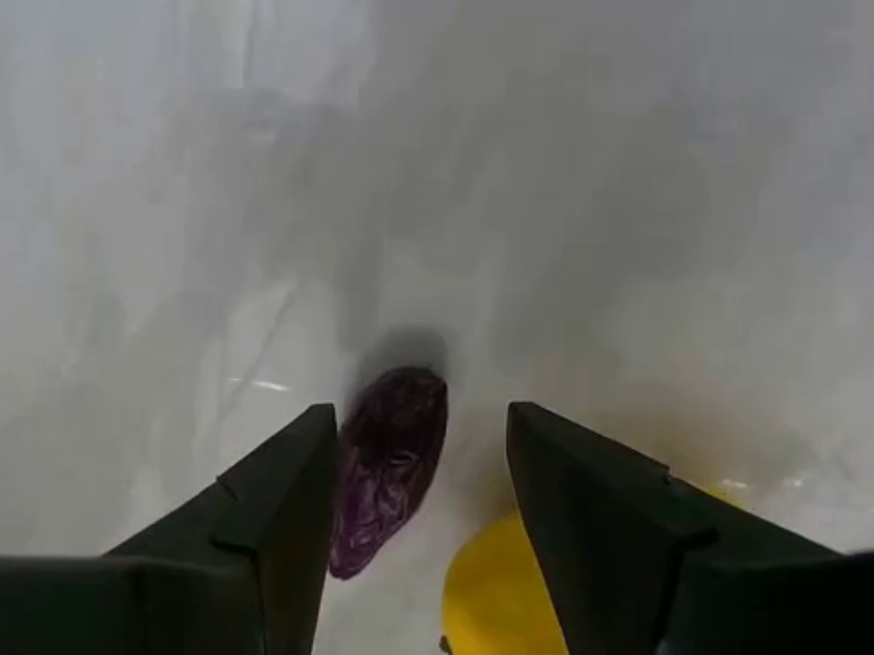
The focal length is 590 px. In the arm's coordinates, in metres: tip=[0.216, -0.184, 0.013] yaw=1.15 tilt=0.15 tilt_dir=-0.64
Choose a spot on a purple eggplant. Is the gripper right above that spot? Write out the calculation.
Purple eggplant: at (397, 421)
Going straight down, the gripper lands at: (417, 419)
Gap right in the picture ~ -0.003 m
Gap up in the picture ~ 0.000 m
Picture right, in the arm's axes = (cos(yaw), sin(yaw)) = (cos(1.15), sin(1.15)) = (0.408, 0.913)
Picture up, in the arm's axes = (-sin(yaw), cos(yaw)) = (-0.913, 0.408)
Move = gap right * picture right + gap up * picture up = -0.003 * (0.408, 0.913) + 0.000 * (-0.913, 0.408) = (-0.001, -0.003) m
New position = tip + move = (0.216, -0.184) + (-0.001, -0.003) = (0.215, -0.187) m
Length of the move = sqrt((-0.001)**2 + (-0.003)**2) = 0.003 m
Lined up (within 0.02 m)? 0.003 < 0.02, so yes
